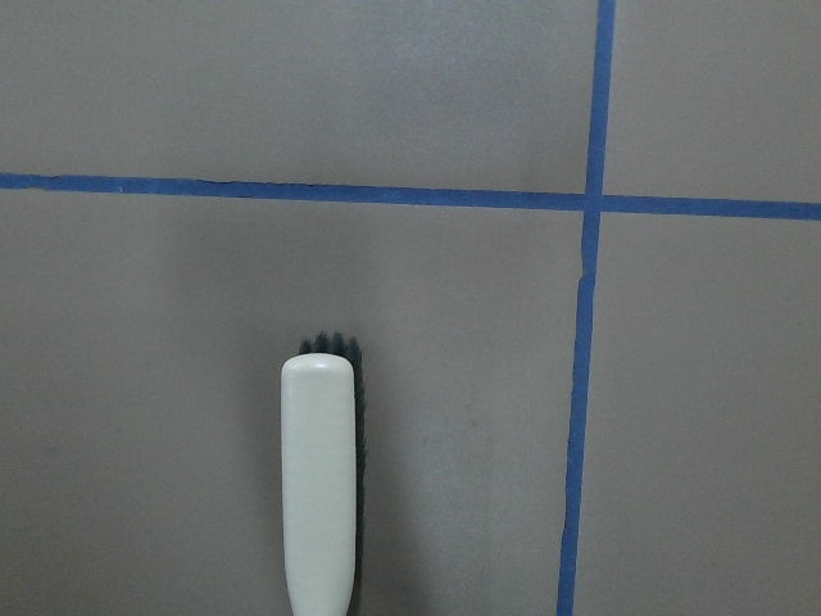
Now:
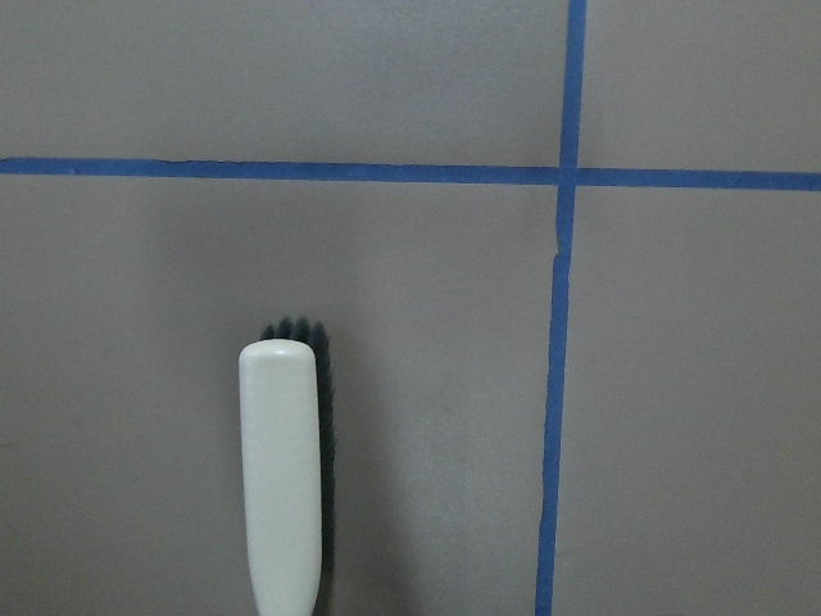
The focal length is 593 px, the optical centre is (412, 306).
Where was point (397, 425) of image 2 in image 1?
[425, 438]
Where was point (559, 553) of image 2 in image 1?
[580, 565]
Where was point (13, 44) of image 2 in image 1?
[68, 69]
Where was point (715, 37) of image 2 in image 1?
[735, 74]
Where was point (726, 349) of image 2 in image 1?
[744, 370]
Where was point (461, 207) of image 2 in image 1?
[490, 230]
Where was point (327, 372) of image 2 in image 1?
[359, 386]
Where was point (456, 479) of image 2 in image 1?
[481, 491]
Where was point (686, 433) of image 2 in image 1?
[705, 450]
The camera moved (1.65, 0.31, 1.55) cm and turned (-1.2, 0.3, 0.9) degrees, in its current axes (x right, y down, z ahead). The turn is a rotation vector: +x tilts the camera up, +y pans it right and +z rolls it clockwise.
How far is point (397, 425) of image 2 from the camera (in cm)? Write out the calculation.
Same point in image 1: (425, 438)
Lens distortion: small
Corrected for the turn = (425, 438) rotated by (1.2, -0.3, -0.9) degrees = (424, 425)
Shift in x = 424 − 397 = 27 px
Pixels from centre = 424 − 412 = 12 px
Depth = (focal length × move right − pixels from centre × move ahead) ÷ shift = (593 × 1.65 − 12 × 1.55) ÷ 27 = (978.45 − 18.6) ÷ 27 = 959.85 ÷ 27 = 35.6 cm
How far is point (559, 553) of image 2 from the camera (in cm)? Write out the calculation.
Same point in image 1: (580, 565)
Lens distortion: small
Corrected for the turn = (580, 565) rotated by (1.2, -0.3, -0.9) degrees = (579, 547)
Shift in x = 579 − 559 = 20 px
Pixels from centre = 579 − 412 = 167 px
Depth = (focal length × move right − pixels from centre × move ahead) ÷ shift = (593 × 1.65 − 167 × 1.55) ÷ 20 = (978.45 − 258.85) ÷ 20 = 719.6 ÷ 20 = 36.0 cm
